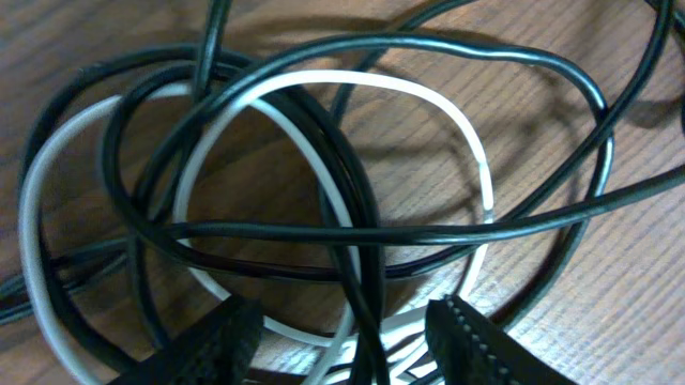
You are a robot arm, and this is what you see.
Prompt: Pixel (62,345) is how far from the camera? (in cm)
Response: Maybe 9.5cm.

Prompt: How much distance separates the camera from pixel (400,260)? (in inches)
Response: 4.7in from the camera.

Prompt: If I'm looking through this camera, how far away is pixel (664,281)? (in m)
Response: That's 0.135m.

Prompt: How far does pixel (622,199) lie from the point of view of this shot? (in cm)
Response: I'd estimate 9.1cm.

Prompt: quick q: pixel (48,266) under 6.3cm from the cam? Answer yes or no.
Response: No.

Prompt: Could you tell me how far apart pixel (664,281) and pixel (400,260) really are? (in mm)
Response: The distance is about 108mm.

